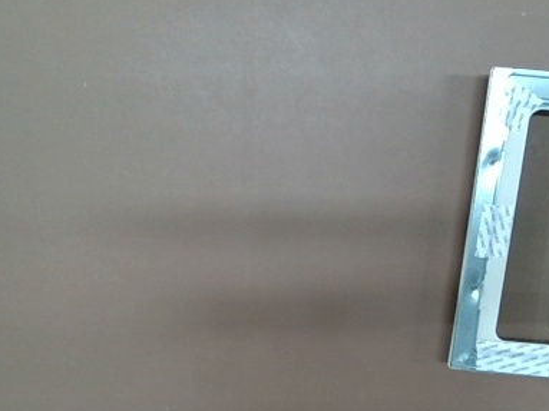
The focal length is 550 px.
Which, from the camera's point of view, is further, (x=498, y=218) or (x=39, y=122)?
(x=39, y=122)

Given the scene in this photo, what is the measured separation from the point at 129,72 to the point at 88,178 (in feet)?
0.36

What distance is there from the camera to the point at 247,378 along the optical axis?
1.883ft

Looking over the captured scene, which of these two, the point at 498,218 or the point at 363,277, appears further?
the point at 363,277

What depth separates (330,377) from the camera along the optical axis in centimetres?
57.1

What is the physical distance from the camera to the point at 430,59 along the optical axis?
52.8cm

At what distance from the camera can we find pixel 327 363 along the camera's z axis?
0.57m

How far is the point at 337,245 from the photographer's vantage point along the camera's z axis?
553mm

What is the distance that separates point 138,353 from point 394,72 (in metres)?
0.38

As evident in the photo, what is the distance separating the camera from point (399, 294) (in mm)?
558

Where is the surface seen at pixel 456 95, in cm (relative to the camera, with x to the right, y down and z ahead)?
(17.6, -10.6, 53.1)

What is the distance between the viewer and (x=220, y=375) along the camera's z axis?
1.884 ft

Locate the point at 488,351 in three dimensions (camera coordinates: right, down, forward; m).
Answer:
(0.210, 0.144, 0.527)

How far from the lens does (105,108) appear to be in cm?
54.2

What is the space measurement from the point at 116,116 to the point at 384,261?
0.30m

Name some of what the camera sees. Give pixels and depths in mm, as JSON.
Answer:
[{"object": "oven door", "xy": [480, 249], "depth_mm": 516}]

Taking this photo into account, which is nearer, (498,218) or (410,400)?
(498,218)

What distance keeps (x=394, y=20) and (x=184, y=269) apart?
0.32 metres
